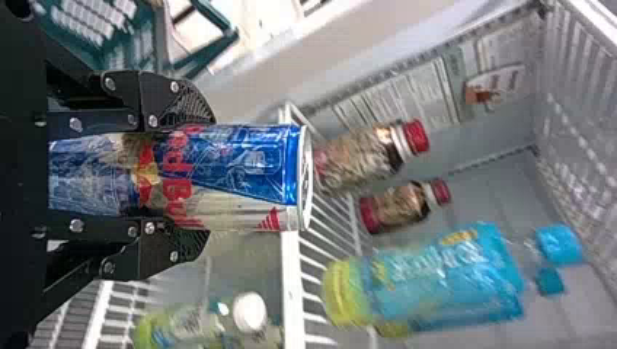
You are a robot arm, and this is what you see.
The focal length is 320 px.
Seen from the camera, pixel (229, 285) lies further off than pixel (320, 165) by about 0.175 m.
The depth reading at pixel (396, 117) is 0.434 m.
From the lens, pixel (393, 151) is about 0.330 m away.
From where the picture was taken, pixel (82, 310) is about 0.761 m away.
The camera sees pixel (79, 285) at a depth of 0.109 m.
